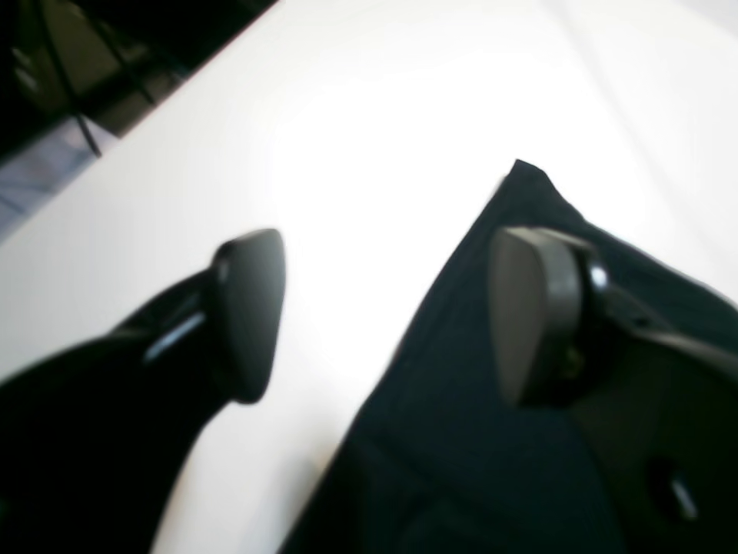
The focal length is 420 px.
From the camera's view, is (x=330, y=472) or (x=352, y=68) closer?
(x=330, y=472)

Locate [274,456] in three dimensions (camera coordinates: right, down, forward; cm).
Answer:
(-4.7, 9.1, 21.3)

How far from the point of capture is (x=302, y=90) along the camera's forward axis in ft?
1.008

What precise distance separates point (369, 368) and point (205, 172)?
0.163m

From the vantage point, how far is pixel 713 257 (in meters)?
0.282

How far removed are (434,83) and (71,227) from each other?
263mm

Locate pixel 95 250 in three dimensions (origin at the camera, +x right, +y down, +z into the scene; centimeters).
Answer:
(-15.6, -1.5, 24.8)

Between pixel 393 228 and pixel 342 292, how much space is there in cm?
5.4

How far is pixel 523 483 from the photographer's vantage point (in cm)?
20.4

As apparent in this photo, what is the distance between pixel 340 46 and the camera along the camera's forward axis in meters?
0.327

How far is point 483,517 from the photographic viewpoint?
0.638ft

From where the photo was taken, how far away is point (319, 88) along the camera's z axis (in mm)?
309

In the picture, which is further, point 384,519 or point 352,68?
point 352,68

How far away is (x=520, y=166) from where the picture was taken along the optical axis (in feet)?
0.976

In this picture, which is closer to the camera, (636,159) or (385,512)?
(385,512)

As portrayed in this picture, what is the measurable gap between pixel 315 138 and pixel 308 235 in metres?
0.076

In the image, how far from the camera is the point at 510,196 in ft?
0.939

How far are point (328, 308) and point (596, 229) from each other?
0.192m

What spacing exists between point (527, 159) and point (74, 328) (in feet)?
0.996

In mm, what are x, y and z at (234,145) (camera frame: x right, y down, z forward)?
(-89, -87, 284)

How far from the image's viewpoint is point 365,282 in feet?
0.831
